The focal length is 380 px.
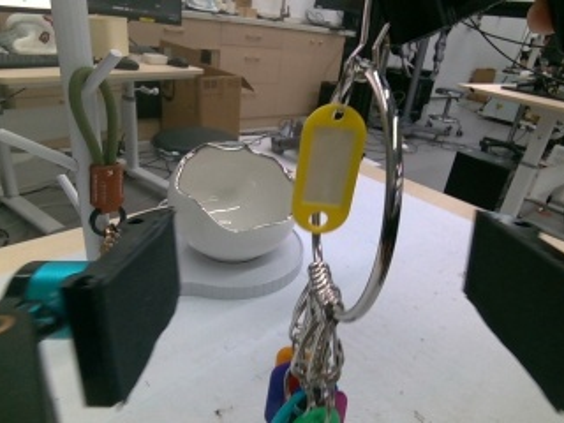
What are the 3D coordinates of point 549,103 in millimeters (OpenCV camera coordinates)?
(1279, -520, 1807)

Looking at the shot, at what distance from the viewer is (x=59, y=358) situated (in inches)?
11.36

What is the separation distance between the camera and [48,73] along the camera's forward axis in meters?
1.245

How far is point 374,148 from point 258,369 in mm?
3076

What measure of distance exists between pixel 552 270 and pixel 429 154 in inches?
136.25

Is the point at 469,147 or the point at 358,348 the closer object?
the point at 358,348

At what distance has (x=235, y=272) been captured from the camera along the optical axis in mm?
386

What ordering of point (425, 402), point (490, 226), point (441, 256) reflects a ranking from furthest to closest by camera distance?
point (441, 256), point (425, 402), point (490, 226)

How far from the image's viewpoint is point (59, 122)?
1.748 m

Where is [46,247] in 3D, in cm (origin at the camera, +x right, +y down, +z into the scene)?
(-26.6, 4.1, 43.2)

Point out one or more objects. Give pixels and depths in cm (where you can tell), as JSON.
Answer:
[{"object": "key ring", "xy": [390, 178]}, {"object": "white bowl", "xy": [233, 207], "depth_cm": 44.9}]

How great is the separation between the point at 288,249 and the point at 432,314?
0.543ft

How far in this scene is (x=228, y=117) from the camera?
2.393 meters

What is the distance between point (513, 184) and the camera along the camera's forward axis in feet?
6.485

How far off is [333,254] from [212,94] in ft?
6.605

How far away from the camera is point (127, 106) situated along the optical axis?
191.6 cm

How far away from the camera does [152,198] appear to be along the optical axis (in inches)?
75.49

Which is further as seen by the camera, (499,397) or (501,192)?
(501,192)
